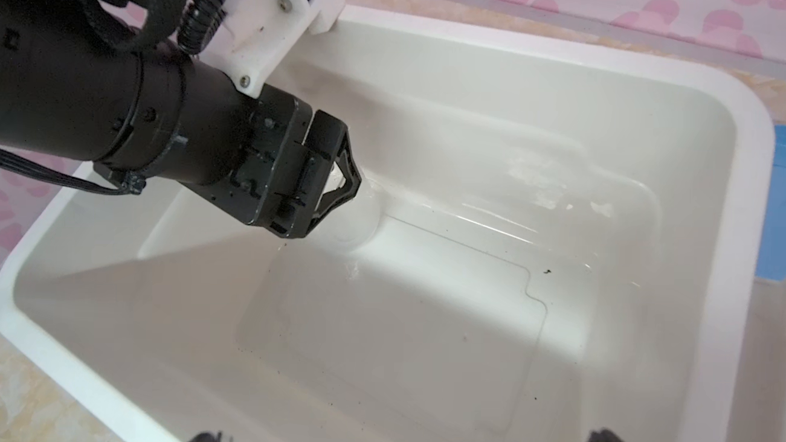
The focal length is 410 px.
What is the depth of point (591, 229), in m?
0.287
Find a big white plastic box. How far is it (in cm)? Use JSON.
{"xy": [405, 371], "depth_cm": 31.6}
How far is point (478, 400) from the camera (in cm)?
29.8
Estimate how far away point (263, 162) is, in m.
0.204
